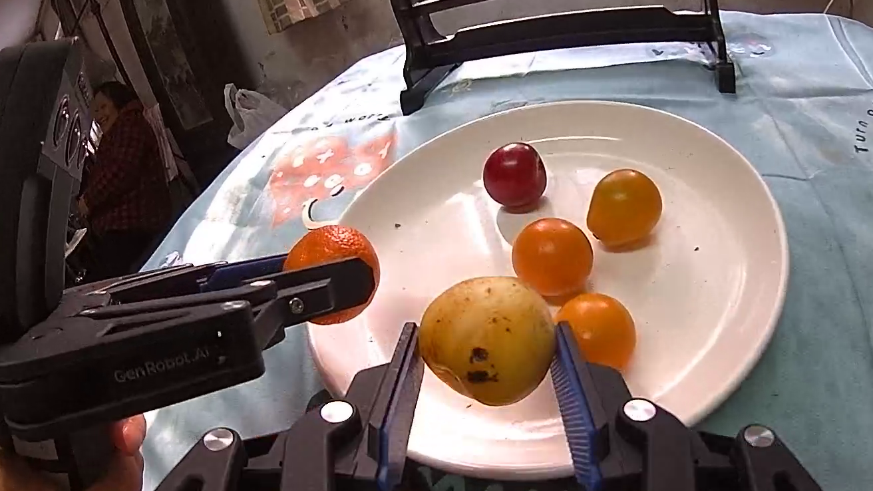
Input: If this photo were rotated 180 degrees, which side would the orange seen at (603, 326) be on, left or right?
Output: left
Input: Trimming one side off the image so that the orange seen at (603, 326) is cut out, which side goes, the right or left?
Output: right
